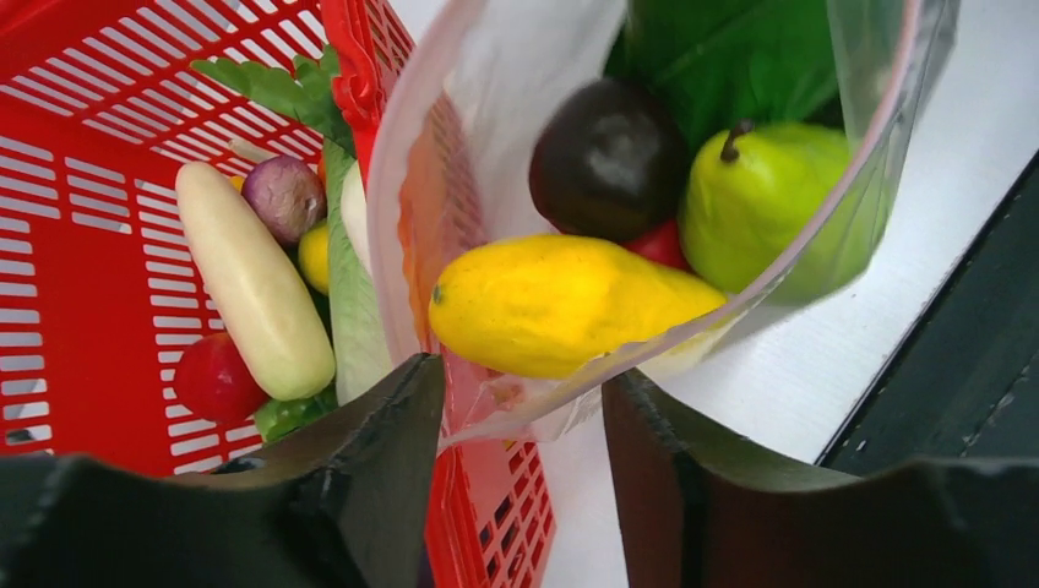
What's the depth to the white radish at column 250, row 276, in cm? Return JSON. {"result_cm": 37.8}
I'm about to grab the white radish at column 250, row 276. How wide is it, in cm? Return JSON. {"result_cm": 5.8}
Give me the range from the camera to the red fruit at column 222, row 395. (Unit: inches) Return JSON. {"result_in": 15.9}
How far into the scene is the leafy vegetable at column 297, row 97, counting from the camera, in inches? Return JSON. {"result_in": 12.4}
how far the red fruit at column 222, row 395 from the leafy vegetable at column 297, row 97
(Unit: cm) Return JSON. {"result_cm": 23.3}
